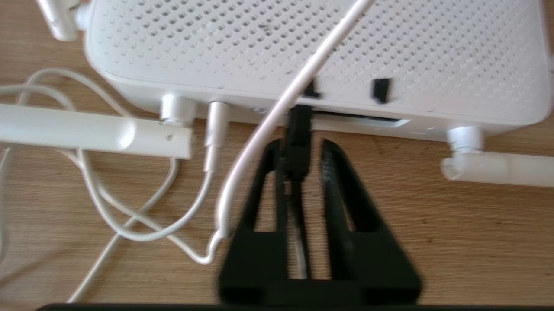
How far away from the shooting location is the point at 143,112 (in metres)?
0.148

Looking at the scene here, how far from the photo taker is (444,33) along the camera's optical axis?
13.0cm

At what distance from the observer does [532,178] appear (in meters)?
0.136

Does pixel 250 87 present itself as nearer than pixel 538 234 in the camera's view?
Yes

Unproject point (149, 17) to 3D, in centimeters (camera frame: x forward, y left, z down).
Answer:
(11.5, 5.3, -5.8)

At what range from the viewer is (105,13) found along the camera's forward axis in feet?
0.372

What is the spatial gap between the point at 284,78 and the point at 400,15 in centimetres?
6.3

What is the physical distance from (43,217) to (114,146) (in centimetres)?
6.1

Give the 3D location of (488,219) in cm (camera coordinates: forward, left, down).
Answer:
(16.0, -12.0, 3.5)

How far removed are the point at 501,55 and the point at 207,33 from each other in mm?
136

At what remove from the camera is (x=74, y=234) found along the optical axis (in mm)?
135

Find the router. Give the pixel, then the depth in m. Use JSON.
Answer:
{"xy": [309, 49], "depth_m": 0.120}

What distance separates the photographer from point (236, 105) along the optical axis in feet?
0.416

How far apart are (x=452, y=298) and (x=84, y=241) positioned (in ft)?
0.627

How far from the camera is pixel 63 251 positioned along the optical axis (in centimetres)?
13.3

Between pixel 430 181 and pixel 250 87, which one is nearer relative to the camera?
pixel 250 87

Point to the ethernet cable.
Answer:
(297, 147)

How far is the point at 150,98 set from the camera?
0.417ft
